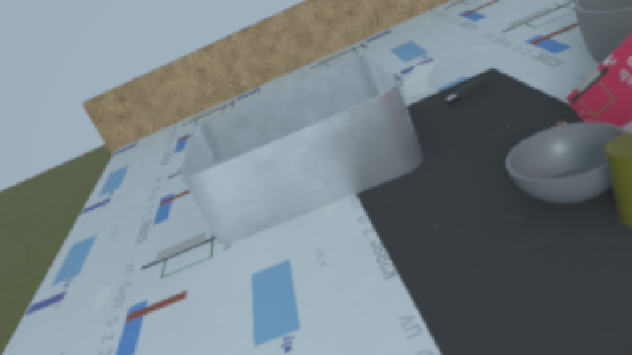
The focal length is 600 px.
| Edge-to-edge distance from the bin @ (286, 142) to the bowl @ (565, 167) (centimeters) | 12 |
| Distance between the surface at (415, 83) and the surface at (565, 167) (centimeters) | 29 |
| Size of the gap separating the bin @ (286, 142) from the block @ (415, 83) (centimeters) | 5 |
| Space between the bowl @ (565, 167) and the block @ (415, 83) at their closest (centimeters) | 27 |
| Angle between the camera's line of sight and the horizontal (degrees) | 23 |
